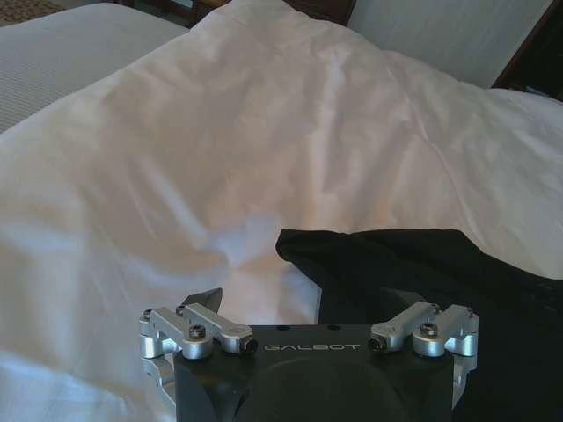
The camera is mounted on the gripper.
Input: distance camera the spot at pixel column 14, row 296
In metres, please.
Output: 0.160 metres.
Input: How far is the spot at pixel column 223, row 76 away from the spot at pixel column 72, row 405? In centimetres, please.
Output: 44.4 centimetres.
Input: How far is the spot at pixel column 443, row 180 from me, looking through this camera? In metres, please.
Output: 0.489 metres.
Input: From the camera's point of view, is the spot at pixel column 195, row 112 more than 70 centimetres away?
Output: No.
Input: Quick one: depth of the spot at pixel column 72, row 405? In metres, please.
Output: 0.156 metres.
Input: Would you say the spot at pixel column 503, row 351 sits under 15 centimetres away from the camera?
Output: No.
